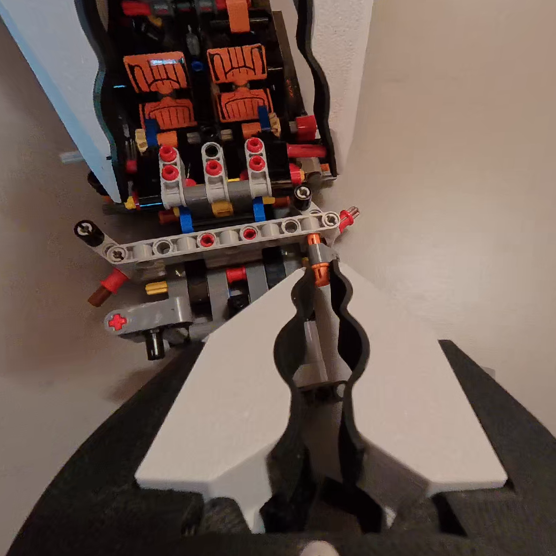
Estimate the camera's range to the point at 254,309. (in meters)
Roughly 0.107 m.
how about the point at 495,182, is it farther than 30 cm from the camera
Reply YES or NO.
NO.
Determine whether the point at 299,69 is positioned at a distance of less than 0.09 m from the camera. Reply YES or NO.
NO.
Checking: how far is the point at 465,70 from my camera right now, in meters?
Roughly 0.198 m.
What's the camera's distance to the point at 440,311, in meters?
Roughly 0.157 m.
